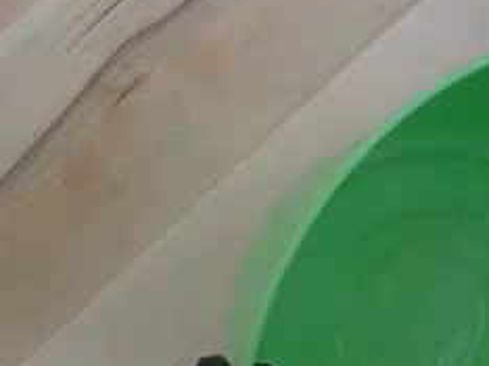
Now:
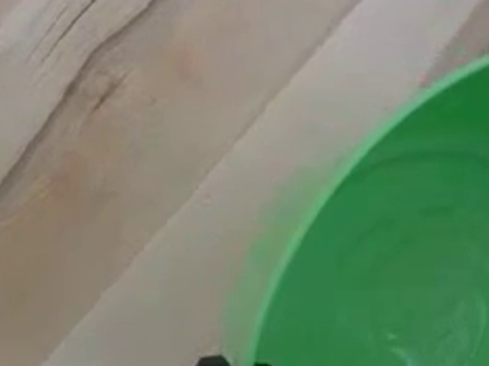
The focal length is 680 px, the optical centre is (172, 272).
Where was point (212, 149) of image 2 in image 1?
[229, 155]
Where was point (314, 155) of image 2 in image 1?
[329, 172]
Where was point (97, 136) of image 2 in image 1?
[116, 129]
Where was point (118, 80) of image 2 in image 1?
[143, 75]
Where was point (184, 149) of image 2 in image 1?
[202, 152]
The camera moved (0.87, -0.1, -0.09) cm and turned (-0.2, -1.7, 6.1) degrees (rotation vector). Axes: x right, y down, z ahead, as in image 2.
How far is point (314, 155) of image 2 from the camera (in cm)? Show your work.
Same point in image 1: (329, 172)
Lens distortion: small
With the camera's turn undone = (329, 172) rotated by (0.2, 1.7, -6.1) degrees = (339, 152)
Disparity in x = 339 - 314 = 25 px
Pixels from centre = 339 - 172 = 167 px
Depth = (focal length * move right - pixels from centre * move ahead) / disparity = (680 * 0.87 - 167 * (-0.09)) / 25 = (591.6 - (-15.03)) / 25 = 606.63 / 25 = 24.3 cm
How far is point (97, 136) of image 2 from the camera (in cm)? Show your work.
Same point in image 1: (116, 129)
Lens distortion: small
With the camera's turn undone = (116, 129) rotated by (0.2, 1.7, -6.1) degrees = (121, 133)
Disparity in x = 121 - 97 = 24 px
Pixels from centre = 121 - 172 = -51 px
Depth = (focal length * move right - pixels from centre * move ahead) / disparity = (680 * 0.87 - (-51) * (-0.09)) / 24 = (591.6 - 4.59) / 24 = 587.01 / 24 = 24.5 cm
